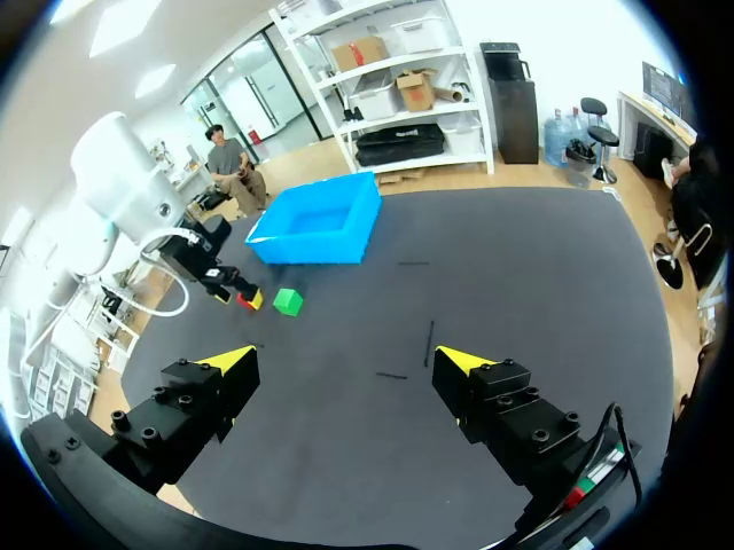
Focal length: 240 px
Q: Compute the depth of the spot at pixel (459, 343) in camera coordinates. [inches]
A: about 9.6 inches
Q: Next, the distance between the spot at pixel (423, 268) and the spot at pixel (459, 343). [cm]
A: about 12.2 centimetres
